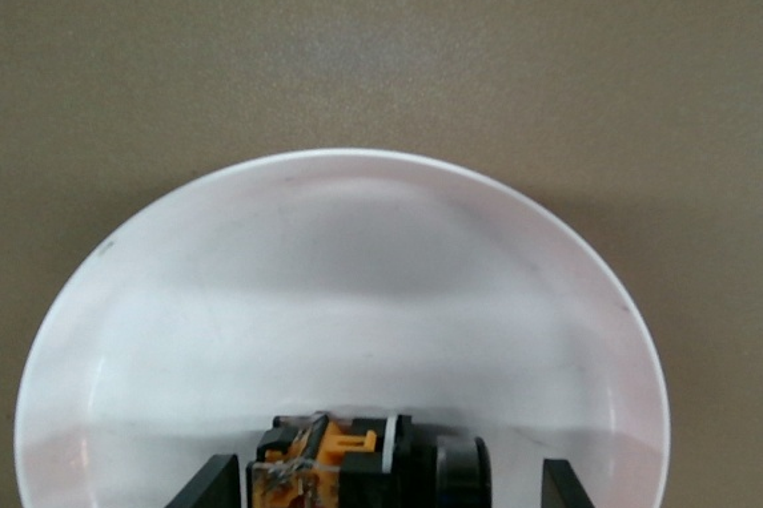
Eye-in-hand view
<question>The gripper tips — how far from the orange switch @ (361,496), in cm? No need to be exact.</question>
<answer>3 cm</answer>
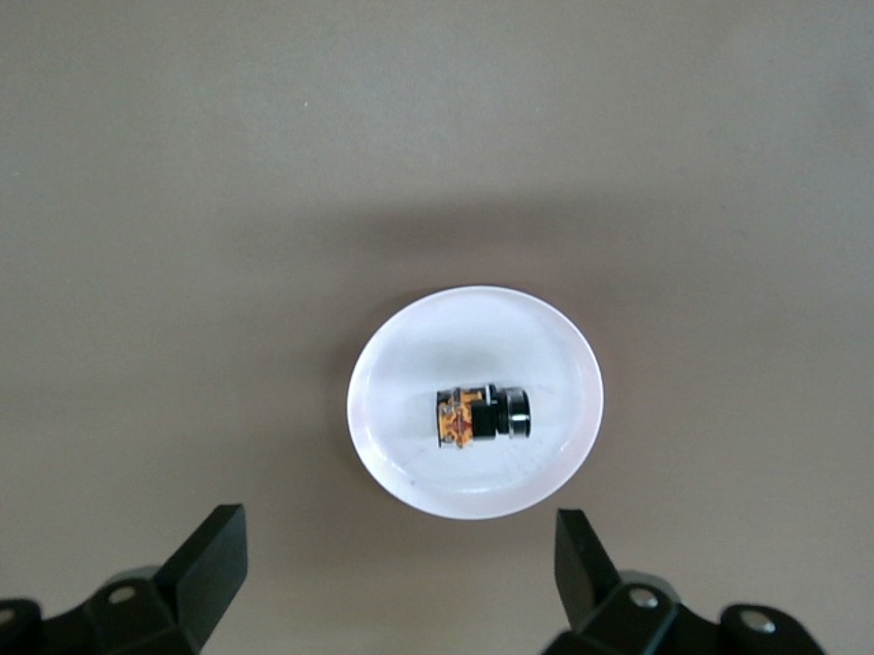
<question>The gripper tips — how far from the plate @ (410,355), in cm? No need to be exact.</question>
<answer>23 cm</answer>
